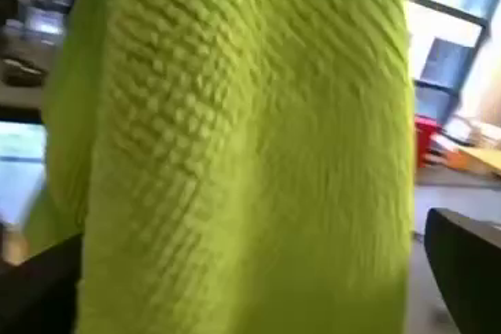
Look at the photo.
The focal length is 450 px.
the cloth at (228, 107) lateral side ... left
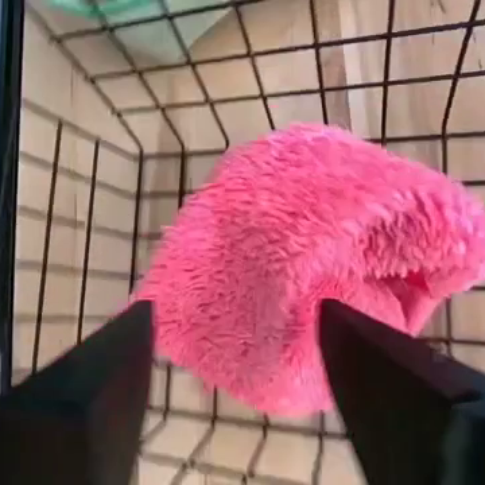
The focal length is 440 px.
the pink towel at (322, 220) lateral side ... right
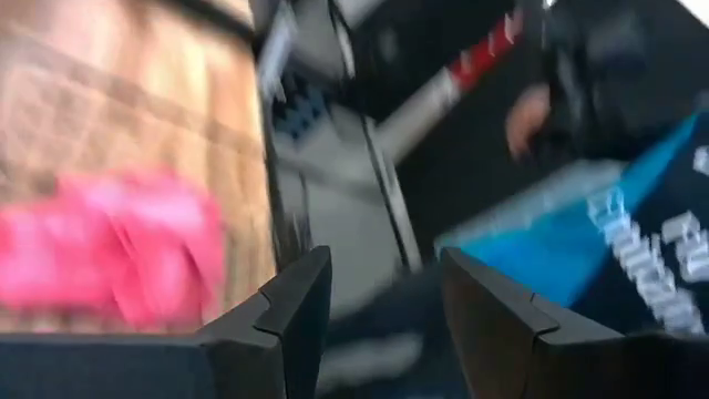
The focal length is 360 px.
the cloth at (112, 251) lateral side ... left
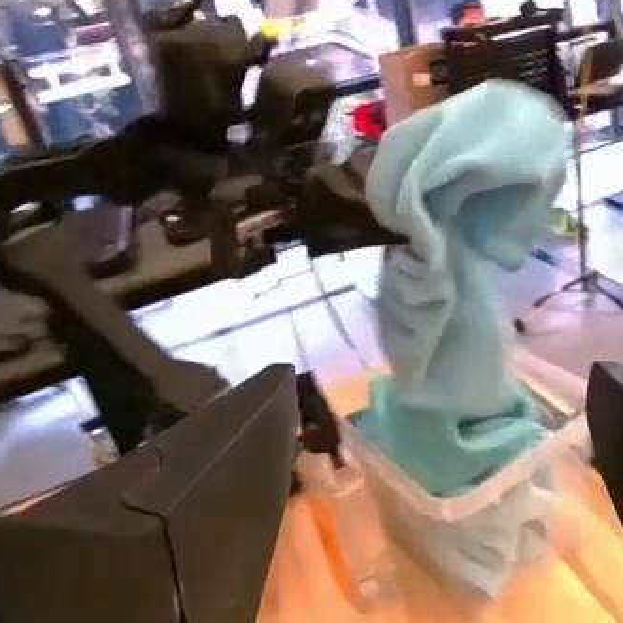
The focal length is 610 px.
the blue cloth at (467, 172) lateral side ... right
